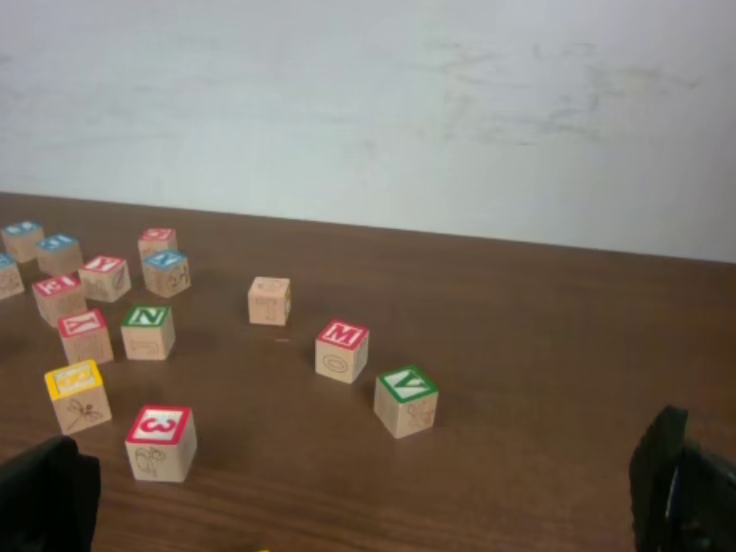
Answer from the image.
The surface at [196, 148] or the surface at [679, 509]: which one is nearer the camera? Format: JSON
Answer: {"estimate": "surface at [679, 509]"}
Who's farther from the camera here, the surface at [434, 116] or the surface at [245, 496]? Format: JSON
Answer: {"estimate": "surface at [434, 116]"}
Between the surface at [620, 191] and the surface at [88, 388], what's closest to the camera? Format: JSON
Answer: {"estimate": "surface at [88, 388]"}
